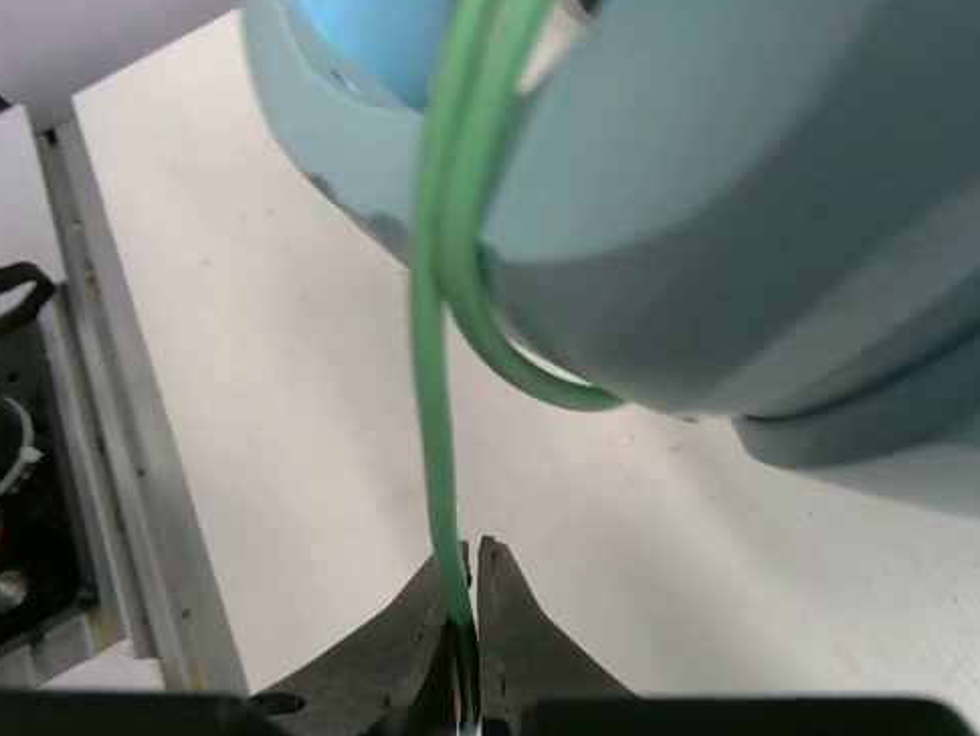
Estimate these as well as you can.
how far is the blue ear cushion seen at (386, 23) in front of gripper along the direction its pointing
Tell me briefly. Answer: Approx. 1.9 inches.
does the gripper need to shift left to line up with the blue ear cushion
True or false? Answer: true
